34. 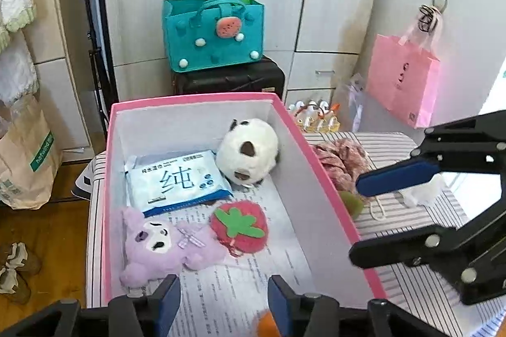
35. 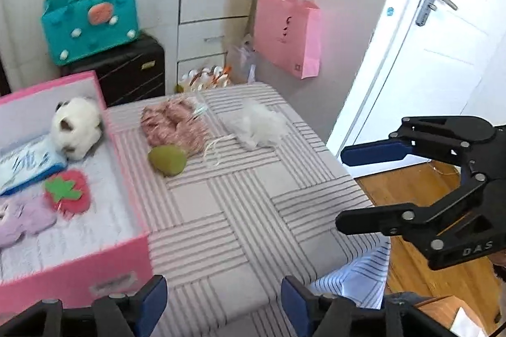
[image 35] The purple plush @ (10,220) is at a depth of 0.30m.
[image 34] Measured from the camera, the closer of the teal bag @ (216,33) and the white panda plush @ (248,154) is the white panda plush.
